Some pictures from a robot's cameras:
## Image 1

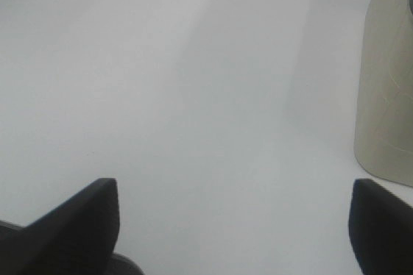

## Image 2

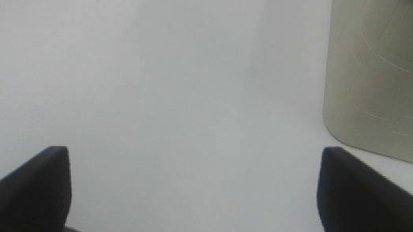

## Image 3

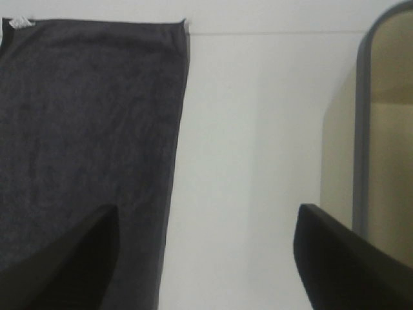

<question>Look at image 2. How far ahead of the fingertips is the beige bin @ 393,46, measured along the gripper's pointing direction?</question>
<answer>Roughly 7.0 inches.</answer>
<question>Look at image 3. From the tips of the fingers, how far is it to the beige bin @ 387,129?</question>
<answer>I estimate 15.7 inches.</answer>
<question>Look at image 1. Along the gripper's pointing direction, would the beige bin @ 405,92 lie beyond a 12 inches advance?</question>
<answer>no</answer>
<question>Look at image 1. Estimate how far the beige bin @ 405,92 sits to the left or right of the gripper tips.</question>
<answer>About 5.7 inches right.</answer>
